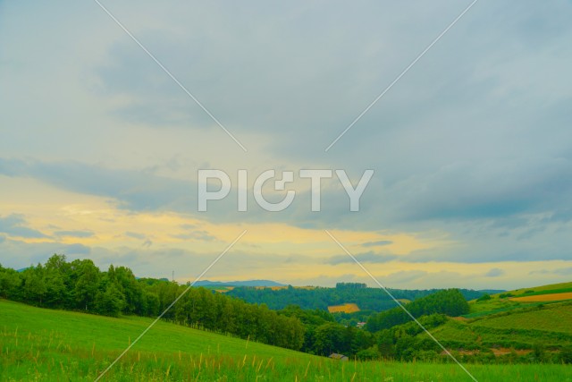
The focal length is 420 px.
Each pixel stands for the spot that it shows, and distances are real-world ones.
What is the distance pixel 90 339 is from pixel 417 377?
197 ft

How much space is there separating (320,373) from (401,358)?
8.03 meters

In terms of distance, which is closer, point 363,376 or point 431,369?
point 363,376

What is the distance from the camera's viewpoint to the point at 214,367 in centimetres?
1082

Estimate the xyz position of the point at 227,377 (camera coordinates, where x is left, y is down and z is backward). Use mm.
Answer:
(1355, 4302, -9773)

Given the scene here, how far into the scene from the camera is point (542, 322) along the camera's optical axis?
7519 centimetres

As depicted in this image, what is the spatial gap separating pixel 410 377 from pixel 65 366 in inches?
352

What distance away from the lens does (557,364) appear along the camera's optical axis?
528 inches

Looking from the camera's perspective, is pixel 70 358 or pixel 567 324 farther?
pixel 567 324

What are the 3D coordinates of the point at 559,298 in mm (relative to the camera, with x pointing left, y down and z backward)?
(-48816, 19175, -75500)

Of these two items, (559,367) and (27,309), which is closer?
(559,367)

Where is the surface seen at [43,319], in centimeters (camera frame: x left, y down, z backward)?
(3922, 2080, -6825)

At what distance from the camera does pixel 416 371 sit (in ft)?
38.7

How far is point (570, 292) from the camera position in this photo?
2721 inches

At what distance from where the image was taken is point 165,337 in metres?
76.6

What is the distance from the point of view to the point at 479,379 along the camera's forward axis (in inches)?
401

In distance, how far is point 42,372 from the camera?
10.8 m

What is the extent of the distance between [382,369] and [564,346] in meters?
66.4

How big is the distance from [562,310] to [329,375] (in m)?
81.9

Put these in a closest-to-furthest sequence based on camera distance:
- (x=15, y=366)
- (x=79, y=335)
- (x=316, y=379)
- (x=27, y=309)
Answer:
(x=316, y=379) < (x=15, y=366) < (x=79, y=335) < (x=27, y=309)

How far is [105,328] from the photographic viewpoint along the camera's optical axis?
75.2 metres

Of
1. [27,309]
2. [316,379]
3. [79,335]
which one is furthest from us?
[27,309]

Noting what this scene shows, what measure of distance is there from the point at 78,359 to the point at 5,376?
6.76 ft
